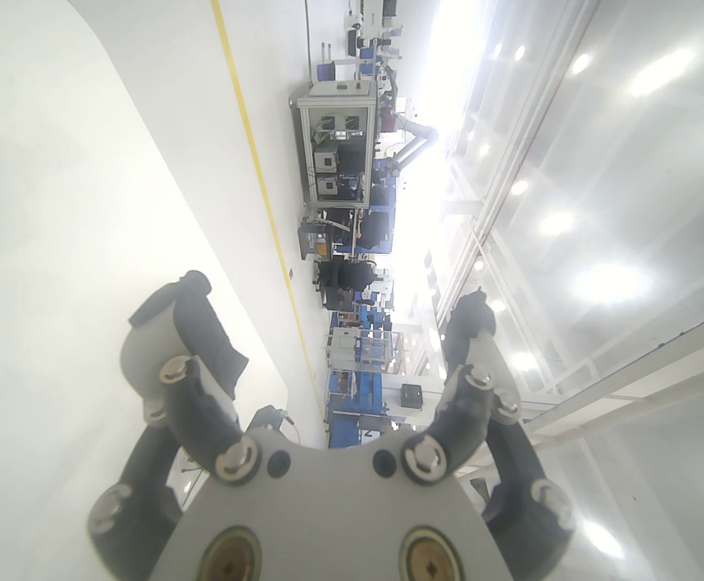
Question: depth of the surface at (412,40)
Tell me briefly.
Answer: 4.76 meters or so.

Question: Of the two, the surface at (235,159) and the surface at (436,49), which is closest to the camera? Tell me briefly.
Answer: Pretty sure it's the surface at (235,159).

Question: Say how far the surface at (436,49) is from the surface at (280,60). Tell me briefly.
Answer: It's about 4.35 meters.

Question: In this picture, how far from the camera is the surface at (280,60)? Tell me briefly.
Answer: The camera is 2.28 meters from the surface at (280,60).

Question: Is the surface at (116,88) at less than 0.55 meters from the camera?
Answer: yes

